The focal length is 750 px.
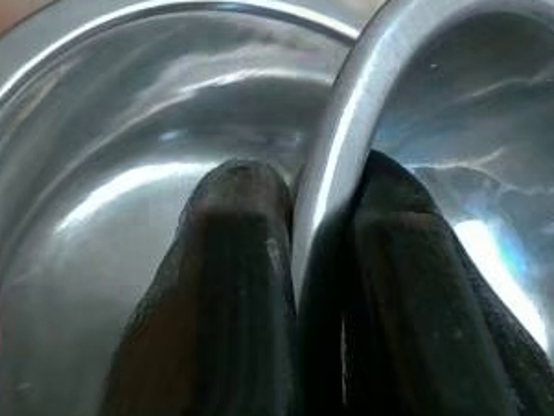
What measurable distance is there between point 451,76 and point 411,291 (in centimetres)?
6.7

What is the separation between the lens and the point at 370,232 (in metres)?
0.075

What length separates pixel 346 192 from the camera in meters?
0.082

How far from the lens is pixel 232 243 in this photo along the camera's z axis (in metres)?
0.069

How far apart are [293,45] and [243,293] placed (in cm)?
13.1

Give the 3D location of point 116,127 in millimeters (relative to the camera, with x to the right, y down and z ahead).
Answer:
(-35, -18, 163)

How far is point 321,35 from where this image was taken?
0.630ft

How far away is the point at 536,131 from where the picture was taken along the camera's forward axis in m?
0.139

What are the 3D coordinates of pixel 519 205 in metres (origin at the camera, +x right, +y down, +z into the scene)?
(0.047, -0.001, 0.149)

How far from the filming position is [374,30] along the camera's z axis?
91mm

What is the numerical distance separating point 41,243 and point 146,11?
56mm

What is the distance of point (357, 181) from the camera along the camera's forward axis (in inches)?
3.29

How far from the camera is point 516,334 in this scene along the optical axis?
7.0 centimetres

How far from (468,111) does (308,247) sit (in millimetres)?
68

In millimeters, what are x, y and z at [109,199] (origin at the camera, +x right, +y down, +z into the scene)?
(-36, -2, 158)

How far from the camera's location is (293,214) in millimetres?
81
